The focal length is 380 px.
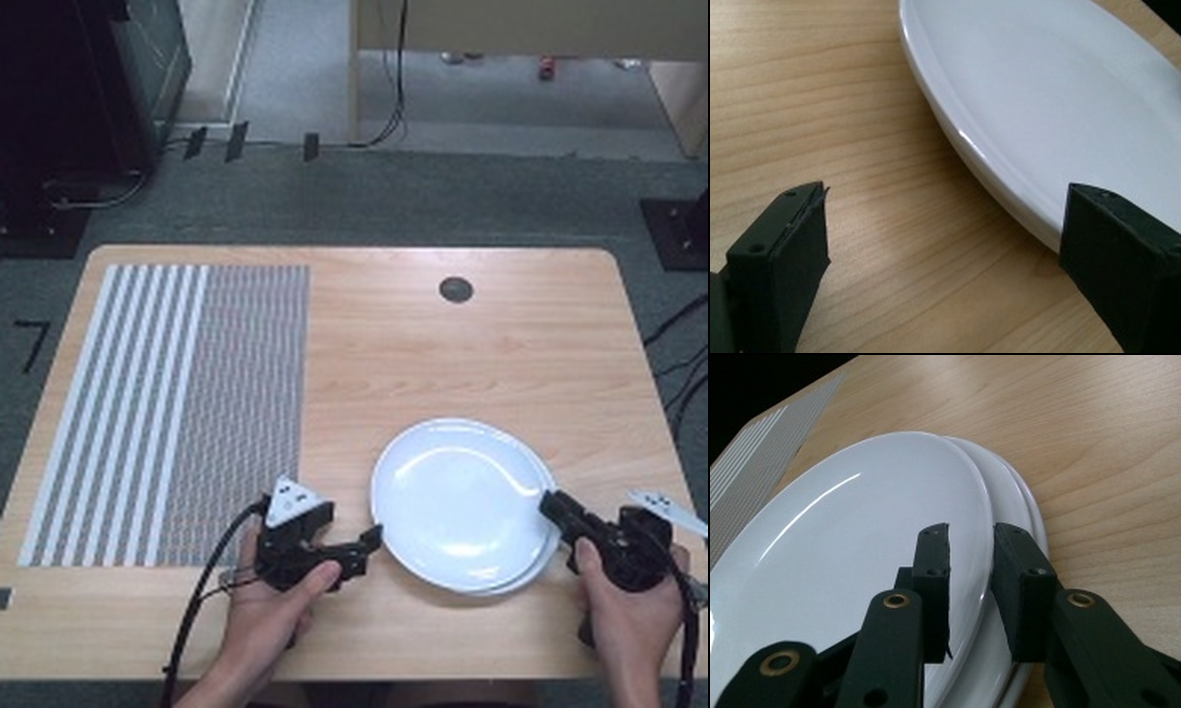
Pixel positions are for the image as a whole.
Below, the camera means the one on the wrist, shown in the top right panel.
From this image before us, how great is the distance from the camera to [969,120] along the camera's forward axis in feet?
0.415

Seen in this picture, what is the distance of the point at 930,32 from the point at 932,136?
0.148 ft

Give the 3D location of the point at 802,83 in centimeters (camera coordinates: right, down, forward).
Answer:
(-5.7, -3.7, 14.6)

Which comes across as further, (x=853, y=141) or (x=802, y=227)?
(x=853, y=141)

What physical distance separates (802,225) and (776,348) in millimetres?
23

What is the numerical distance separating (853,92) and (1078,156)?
0.106 metres

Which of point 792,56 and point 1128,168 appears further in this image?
point 1128,168

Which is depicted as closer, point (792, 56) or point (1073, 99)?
point (792, 56)

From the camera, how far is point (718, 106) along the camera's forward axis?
0.406 ft

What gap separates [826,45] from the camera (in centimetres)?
16.5

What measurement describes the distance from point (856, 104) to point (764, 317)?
0.106m

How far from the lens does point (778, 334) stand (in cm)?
6.3

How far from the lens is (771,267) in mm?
60

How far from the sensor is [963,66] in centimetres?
17.6

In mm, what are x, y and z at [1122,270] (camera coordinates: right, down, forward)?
(34, 18, 75)

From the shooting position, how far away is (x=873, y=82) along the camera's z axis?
165 millimetres

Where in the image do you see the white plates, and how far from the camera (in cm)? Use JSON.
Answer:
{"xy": [1100, 116], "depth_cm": 20.6}

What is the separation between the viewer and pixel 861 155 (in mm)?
140
